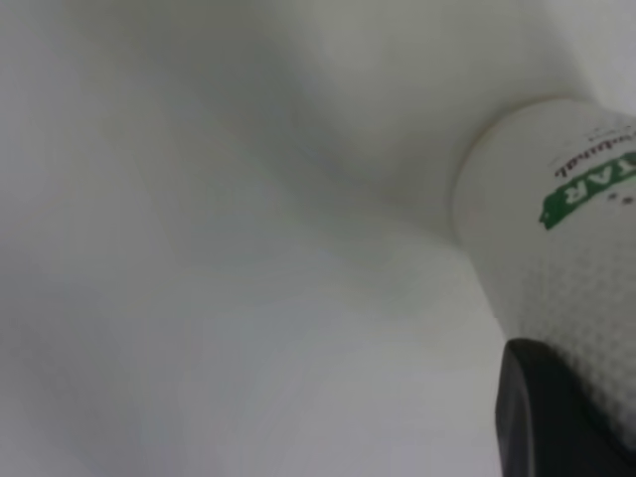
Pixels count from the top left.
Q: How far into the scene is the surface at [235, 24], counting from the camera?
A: 18.2 cm
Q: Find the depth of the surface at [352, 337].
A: 22.8 cm
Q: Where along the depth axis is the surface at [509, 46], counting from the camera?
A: 19.8 cm
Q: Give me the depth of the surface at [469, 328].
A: 23.5 cm
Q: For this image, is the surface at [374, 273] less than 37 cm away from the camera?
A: yes
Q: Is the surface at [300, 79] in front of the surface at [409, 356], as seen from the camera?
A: yes
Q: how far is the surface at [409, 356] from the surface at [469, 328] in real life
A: 2.5 cm
